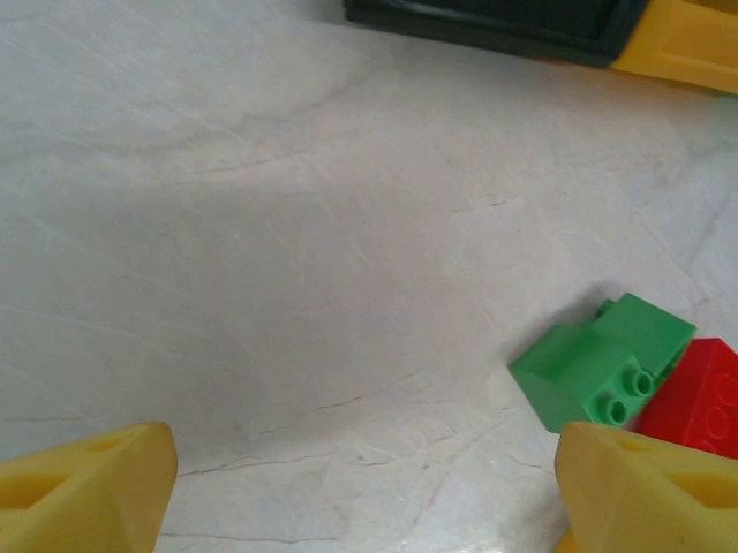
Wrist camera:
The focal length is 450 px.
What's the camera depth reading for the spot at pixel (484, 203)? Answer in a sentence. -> The spot at pixel (484, 203) has a depth from the camera of 19.2 cm.
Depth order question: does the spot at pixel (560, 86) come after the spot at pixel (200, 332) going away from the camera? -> yes
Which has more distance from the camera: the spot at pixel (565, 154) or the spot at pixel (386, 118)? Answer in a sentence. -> Comparing the spot at pixel (386, 118) with the spot at pixel (565, 154), the object at greater depth is the spot at pixel (565, 154).
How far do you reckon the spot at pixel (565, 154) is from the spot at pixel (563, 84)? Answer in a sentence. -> The actual distance between the spot at pixel (565, 154) and the spot at pixel (563, 84) is close to 3.8 cm.
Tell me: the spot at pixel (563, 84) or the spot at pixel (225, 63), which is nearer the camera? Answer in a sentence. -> Between the spot at pixel (563, 84) and the spot at pixel (225, 63), the lens is nearest to the spot at pixel (225, 63).
